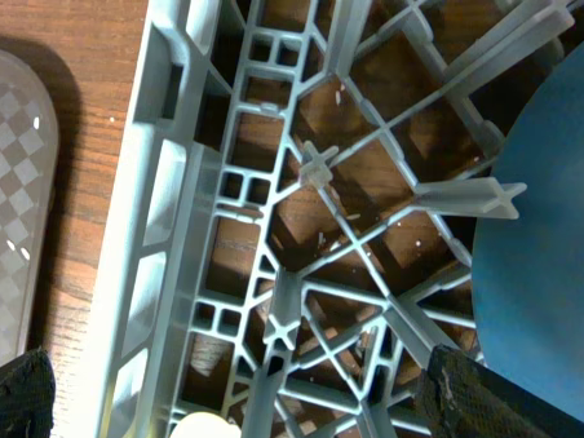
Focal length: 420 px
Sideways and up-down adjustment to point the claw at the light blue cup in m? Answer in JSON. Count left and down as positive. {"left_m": -0.095, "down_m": -0.013}
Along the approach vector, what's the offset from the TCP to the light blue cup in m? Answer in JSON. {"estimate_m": 0.035}
